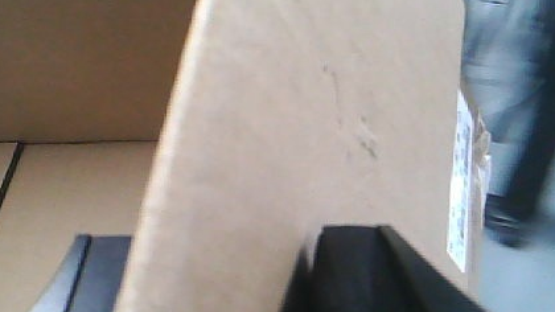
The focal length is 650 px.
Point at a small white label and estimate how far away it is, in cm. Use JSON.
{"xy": [464, 143], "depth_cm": 26.8}
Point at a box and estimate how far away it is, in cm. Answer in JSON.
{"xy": [275, 37], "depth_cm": 10.2}
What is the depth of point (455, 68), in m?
0.244
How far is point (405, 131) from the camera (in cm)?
18.0
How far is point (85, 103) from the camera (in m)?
0.353
